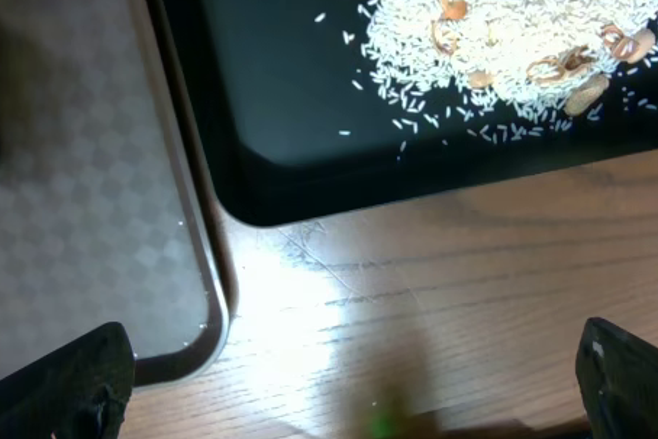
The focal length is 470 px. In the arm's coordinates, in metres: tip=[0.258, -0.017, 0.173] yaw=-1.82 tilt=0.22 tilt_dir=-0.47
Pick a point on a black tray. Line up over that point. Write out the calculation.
Black tray: at (267, 63)
Where the gripper would land: (331, 185)
Gap right in the image ≈ -0.035 m
Gap up in the image ≈ 0.068 m
Image right, in the arm's axes = (cos(yaw), sin(yaw)) = (cos(-1.82), sin(-1.82)) = (-0.247, -0.969)
Image up, in the arm's axes = (-sin(yaw), cos(yaw)) = (0.969, -0.247)
Move = gap right × image right + gap up × image up = -0.035 × (-0.247, -0.969) + 0.068 × (0.969, -0.247) = (0.075, 0.017) m
New position = tip + move = (0.258, -0.017) + (0.075, 0.017) = (0.333, 0.000) m
Distance to move = √(0.075² + 0.017²) = 0.077 m
Lined up before the move (within 0.02 m)? 0.077 ≥ 0.02, so no
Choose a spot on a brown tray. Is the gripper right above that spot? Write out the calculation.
Brown tray: at (80, 252)
Where the gripper would land: (331, 185)
Gap right in the image ≈ -0.150 m
Gap up in the image ≈ -0.042 m
Image right, in the arm's axes = (cos(yaw), sin(yaw)) = (cos(-1.82), sin(-1.82)) = (-0.247, -0.969)
Image up, in the arm's axes = (-sin(yaw), cos(yaw)) = (0.969, -0.247)
Move = gap right × image right + gap up × image up = -0.150 × (-0.247, -0.969) + (-0.042) × (0.969, -0.247) = (-0.004, 0.156) m
New position = tip + move = (0.258, -0.017) + (-0.004, 0.156) = (0.254, 0.139) m
Distance to move = √((-0.004)² + 0.156²) = 0.156 m
Lined up (within 0.02 m)? 0.156 ≥ 0.02, so no
